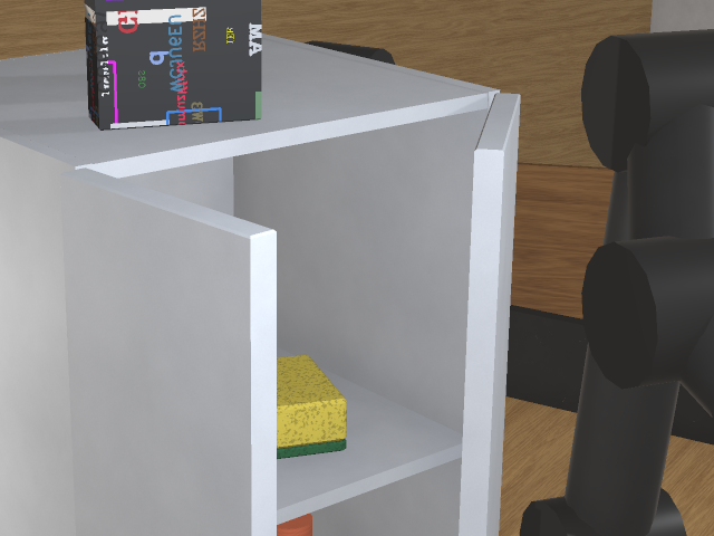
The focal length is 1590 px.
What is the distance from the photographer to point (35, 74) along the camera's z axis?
90.3 centimetres

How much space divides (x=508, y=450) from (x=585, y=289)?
0.84m

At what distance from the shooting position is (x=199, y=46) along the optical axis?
0.78 metres

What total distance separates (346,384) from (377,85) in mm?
217

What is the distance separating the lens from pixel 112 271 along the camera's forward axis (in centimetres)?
69.1

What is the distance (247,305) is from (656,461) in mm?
726

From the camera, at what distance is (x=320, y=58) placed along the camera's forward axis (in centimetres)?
95.8

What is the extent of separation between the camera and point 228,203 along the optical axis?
1077 millimetres

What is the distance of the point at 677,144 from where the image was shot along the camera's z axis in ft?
3.64

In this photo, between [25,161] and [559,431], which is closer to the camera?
[25,161]

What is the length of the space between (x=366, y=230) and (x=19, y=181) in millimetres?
278

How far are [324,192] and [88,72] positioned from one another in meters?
0.24

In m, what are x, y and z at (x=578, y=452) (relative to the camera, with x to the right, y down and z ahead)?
(0.179, 0.150, 1.297)

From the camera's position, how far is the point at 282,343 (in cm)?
106.8

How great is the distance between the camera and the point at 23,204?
756mm

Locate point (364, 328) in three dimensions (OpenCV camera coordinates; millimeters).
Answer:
(5, 38, 997)

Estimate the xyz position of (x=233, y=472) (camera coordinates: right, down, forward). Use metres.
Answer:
(-0.051, 0.085, 0.659)

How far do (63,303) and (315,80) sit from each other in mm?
225

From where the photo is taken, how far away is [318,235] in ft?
3.33
